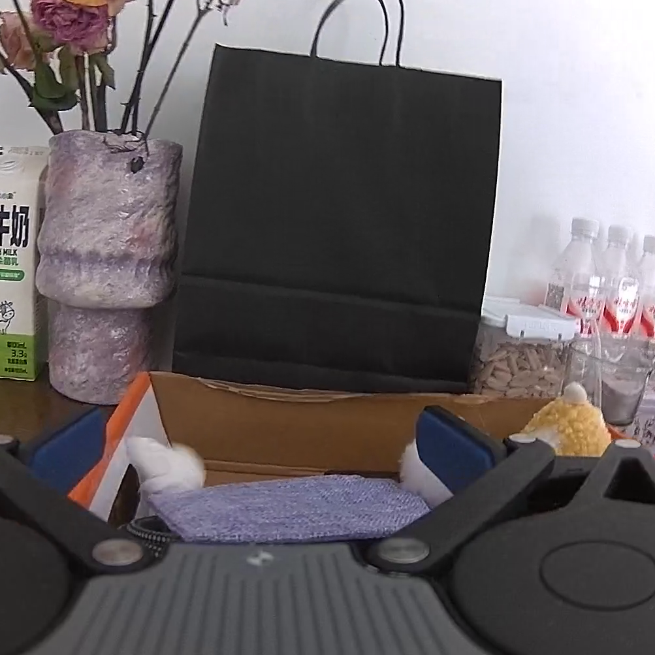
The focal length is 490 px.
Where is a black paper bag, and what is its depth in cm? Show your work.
Pixel: (337, 217)
Edges: (189, 206), (490, 244)
Size in pixels = √((490 - 189)² + (244 - 206)²) = 303 px
Physical size ≈ 25.0 cm
Distance = focal length · physical size / size in pixels = 490 · 25.0 / 303 = 40.4 cm
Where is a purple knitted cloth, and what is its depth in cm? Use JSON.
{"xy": [287, 505], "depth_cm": 19.7}
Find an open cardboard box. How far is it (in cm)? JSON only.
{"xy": [298, 426], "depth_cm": 33.1}
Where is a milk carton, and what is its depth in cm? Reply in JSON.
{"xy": [2, 271], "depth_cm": 42.2}
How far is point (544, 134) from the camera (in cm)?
46.7
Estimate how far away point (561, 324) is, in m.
0.38
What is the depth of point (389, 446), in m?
0.34
